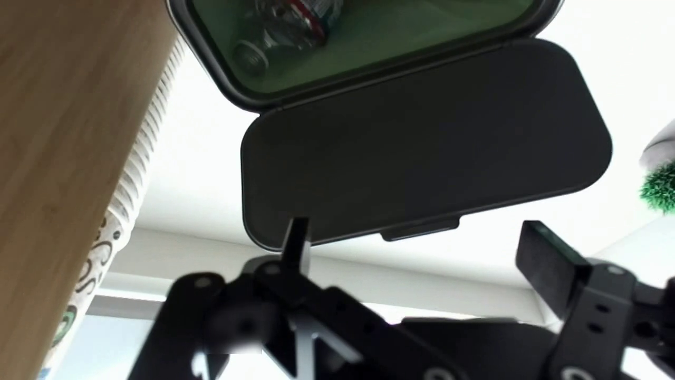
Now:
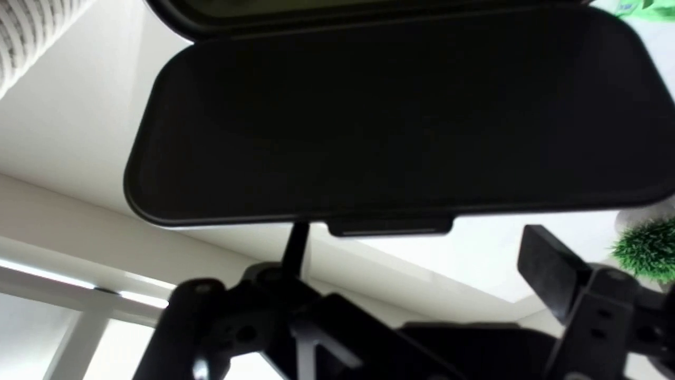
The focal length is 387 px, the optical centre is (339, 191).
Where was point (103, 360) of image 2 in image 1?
hidden
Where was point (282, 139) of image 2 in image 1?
[339, 180]
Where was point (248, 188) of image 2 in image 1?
[325, 217]
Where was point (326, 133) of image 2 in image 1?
[367, 171]
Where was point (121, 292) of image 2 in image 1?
hidden
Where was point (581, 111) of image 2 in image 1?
[536, 127]
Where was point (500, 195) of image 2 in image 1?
[487, 196]
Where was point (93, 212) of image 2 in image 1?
[171, 242]
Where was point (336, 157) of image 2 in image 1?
[377, 186]
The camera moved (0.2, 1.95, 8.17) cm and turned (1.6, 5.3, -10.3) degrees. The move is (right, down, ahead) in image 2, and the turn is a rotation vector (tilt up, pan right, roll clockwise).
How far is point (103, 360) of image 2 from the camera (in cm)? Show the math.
In image 1: hidden, so can't triangulate
Depth ≈ 80.2 cm
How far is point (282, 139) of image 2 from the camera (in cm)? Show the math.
In image 1: (339, 180)
Lens distortion: small
With the camera's turn undone = (339, 180) rotated by (-1.6, -5.3, 10.3) degrees = (304, 188)
Shift in y = 188 − 139 = 49 px
Pixels from centre = 188 − 191 = -3 px
Depth = (focal length × move down − pixels from centre × move ahead) ÷ shift = (387 × 1.95 − (-3) × 8.17) ÷ 49 = (754.65 − (-24.51)) ÷ 49 = 779.16 ÷ 49 = 15.9 cm
